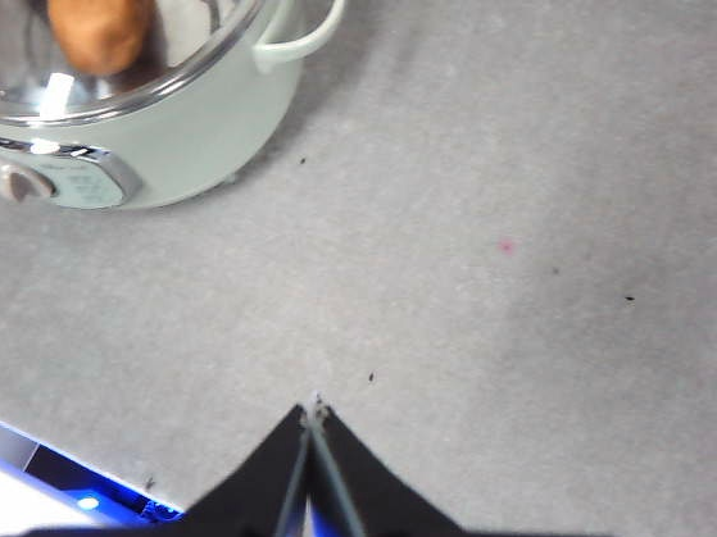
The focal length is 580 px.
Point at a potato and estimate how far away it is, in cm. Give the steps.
Position in the image: (99, 32)
Endpoints: (55, 37), (144, 37)
Apparent size = 144 − 55 = 89 px
Actual size ≈ 5.1 cm
Depth = focal length × actual size ÷ apparent size = 580 × 5.1 ÷ 89 = 33.2 cm
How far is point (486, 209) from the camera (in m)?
0.418
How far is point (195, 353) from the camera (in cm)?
40.4
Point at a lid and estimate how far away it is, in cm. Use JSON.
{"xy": [0, 60], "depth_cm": 37.0}
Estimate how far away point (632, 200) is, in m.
0.417
